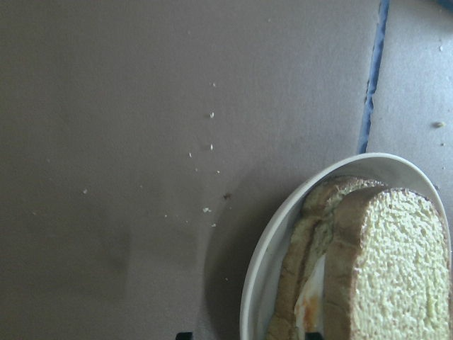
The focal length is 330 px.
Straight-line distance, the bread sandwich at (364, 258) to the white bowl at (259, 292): 7.2 cm.
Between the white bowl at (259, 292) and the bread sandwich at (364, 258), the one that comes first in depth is the bread sandwich.
